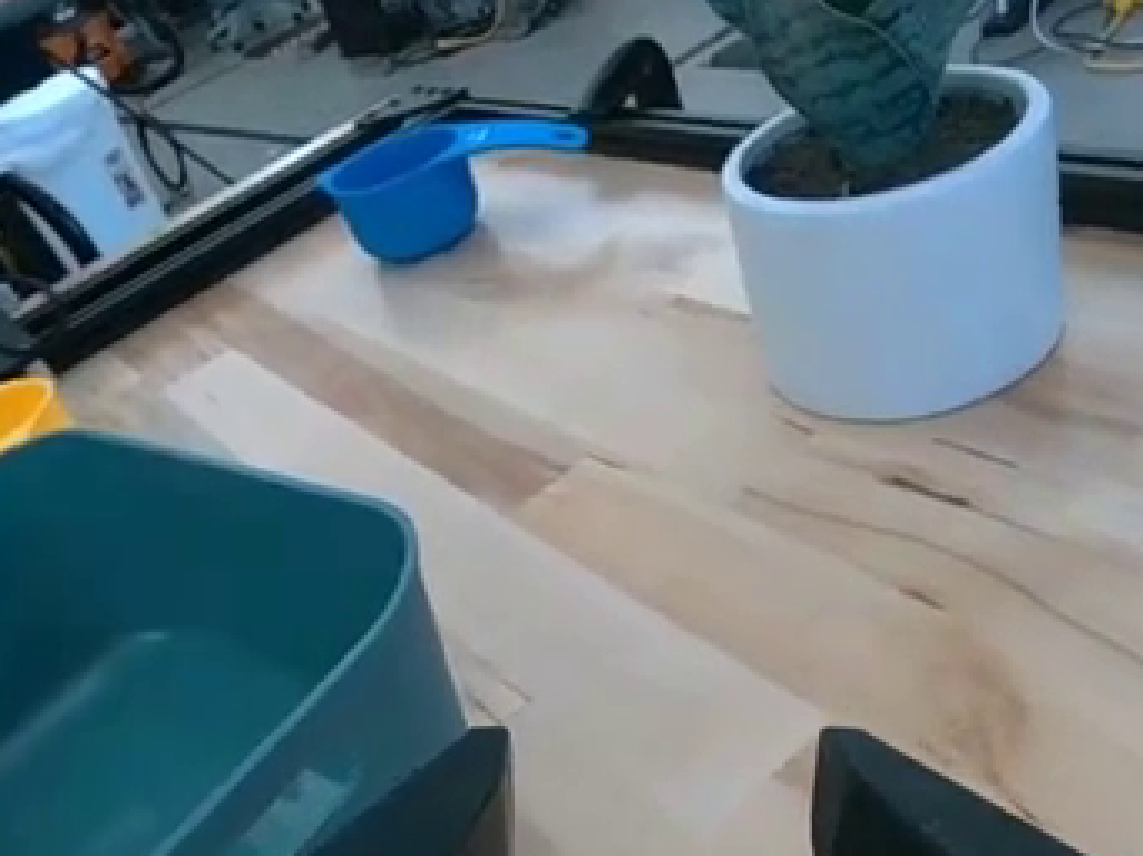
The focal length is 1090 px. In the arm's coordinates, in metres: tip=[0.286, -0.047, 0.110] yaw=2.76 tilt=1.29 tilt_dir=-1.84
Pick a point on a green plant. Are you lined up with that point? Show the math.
Green plant: pixel (853, 38)
Going straight down, the gripper lands: below the picture
Gap right in the picture ≈ 0.070 m
Gap up in the picture ≈ 0.251 m
Picture right, in the arm's axes = (cos(yaw), sin(yaw)) = (cos(2.76), sin(2.76)) = (-0.928, 0.372)
Picture up, in the arm's axes = (-sin(yaw), cos(yaw)) = (-0.372, -0.928)
Move = gap right × picture right + gap up × picture up = 0.070 × (-0.928, 0.372) + 0.251 × (-0.372, -0.928) = (-0.158, -0.207) m
Goal = tip + move = (0.286, -0.047) + (-0.158, -0.207) = (0.128, -0.254) m
Distance to move = √((-0.158)² + (-0.207)²) = 0.260 m
Lined up (within 0.02 m)? 0.260 ≥ 0.02, so no
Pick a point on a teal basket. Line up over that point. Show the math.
Teal basket: pixel (5, 800)
Going straight down, the gripper lands: below the picture
Gap right in the picture ≈ -0.237 m
Gap up in the picture ≈ 0.153 m
Picture right, in the arm's axes = (cos(yaw), sin(yaw)) = (cos(2.76), sin(2.76)) = (-0.928, 0.372)
Picture up, in the arm's axes = (-sin(yaw), cos(yaw)) = (-0.372, -0.928)
Move = gap right × picture right + gap up × picture up = -0.237 × (-0.928, 0.372) + 0.153 × (-0.372, -0.928) = (0.163, -0.230) m
Goal = tip + move = (0.286, -0.047) + (0.163, -0.230) = (0.449, -0.277) m
Distance to move = √(0.163² + (-0.230)²) = 0.282 m
Lined up already (within 0.02 m)? 0.282 ≥ 0.02, so no
